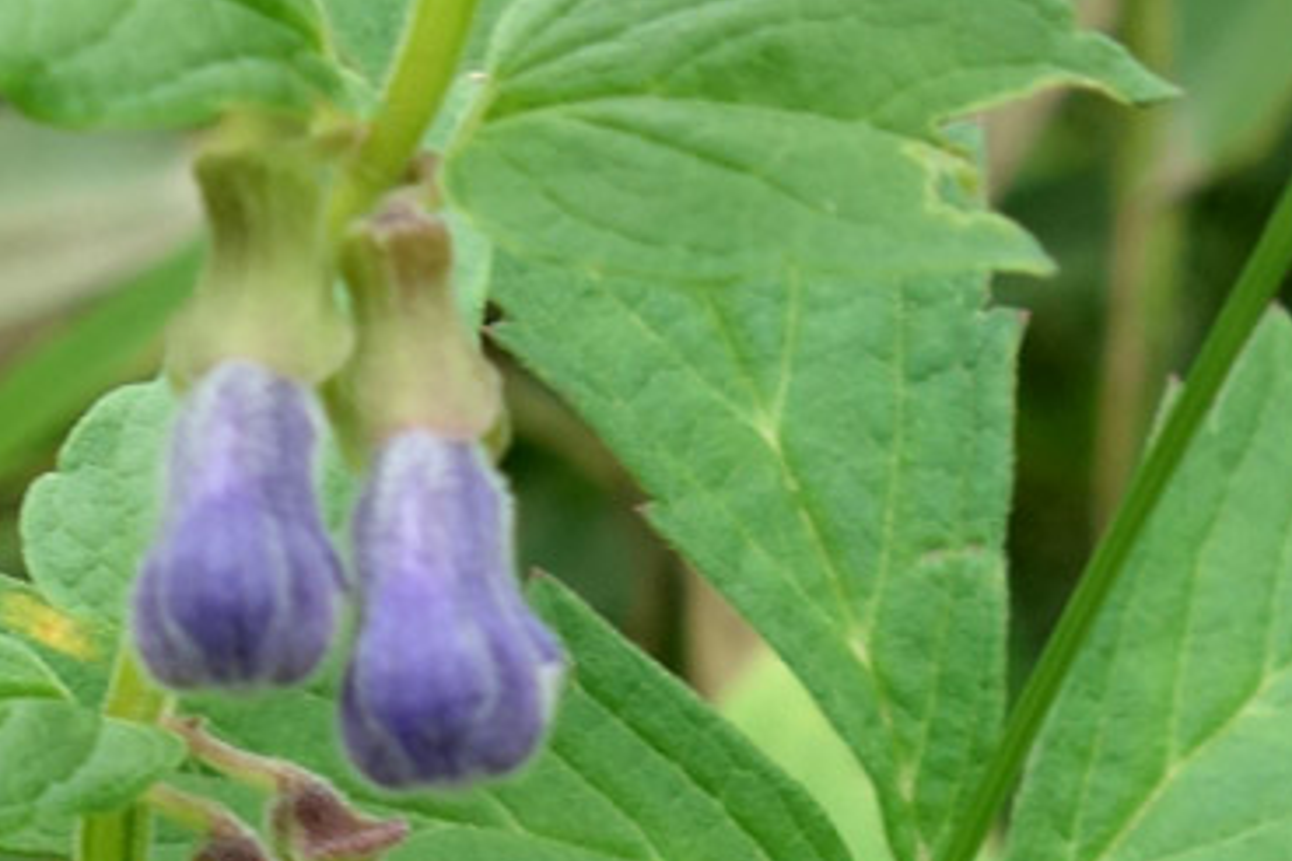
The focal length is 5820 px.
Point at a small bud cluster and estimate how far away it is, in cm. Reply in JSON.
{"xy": [404, 495], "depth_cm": 15.0}
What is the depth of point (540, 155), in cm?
15.5
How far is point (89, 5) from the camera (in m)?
0.146
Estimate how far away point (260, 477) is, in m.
0.147
